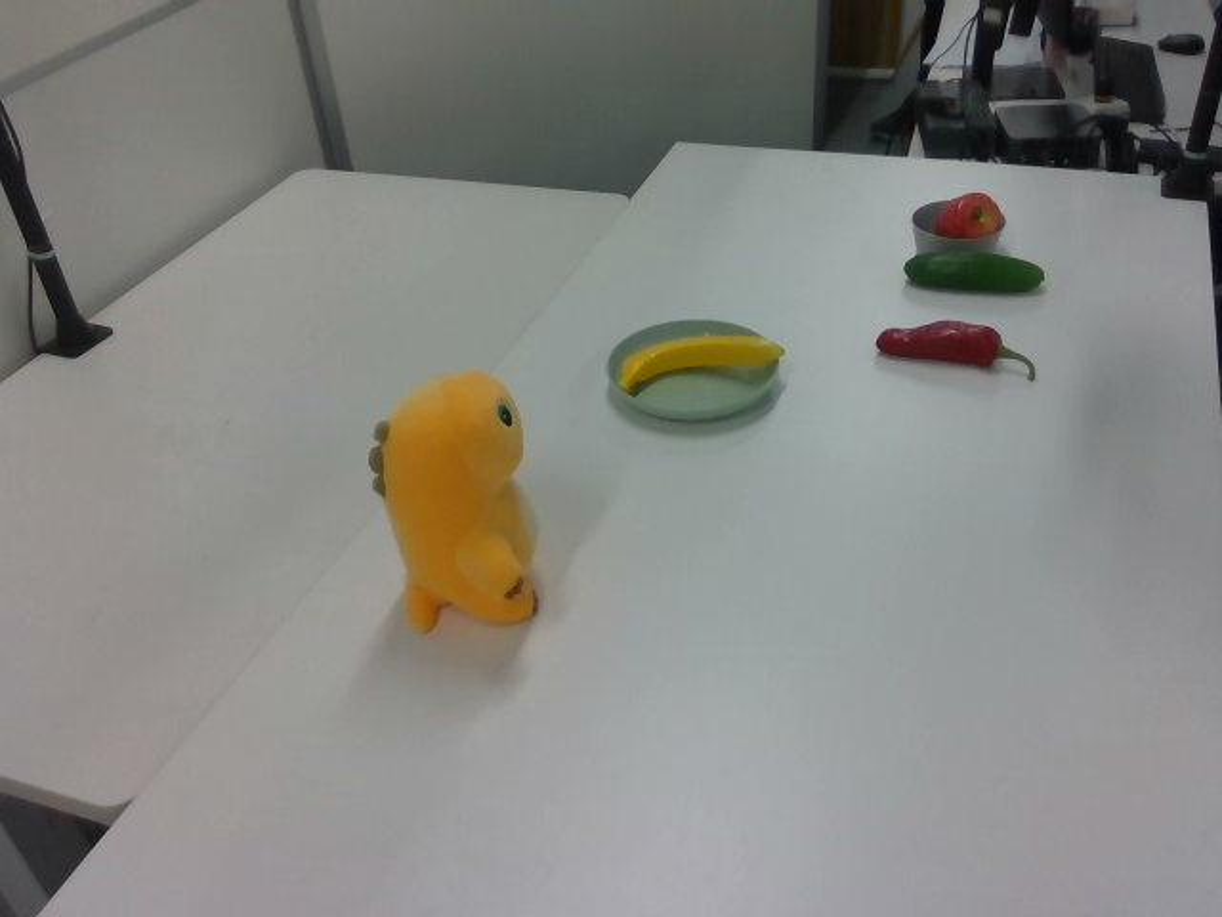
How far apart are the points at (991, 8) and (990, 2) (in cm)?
1.4
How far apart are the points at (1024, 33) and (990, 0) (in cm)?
12.3
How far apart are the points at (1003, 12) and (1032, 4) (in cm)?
9.3
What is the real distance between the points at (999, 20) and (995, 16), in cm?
0.5
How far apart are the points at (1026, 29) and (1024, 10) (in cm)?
1.8
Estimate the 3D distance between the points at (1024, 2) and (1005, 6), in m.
0.101
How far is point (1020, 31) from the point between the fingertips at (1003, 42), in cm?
4.4
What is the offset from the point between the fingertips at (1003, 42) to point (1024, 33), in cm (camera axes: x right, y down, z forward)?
3.0, -1.9, 2.7
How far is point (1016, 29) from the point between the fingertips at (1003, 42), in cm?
4.5
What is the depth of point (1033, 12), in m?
1.151
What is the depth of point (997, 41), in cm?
109.3
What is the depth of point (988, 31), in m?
1.088
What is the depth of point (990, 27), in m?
1.085
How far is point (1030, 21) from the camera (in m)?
1.157
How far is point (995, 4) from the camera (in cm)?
106.2
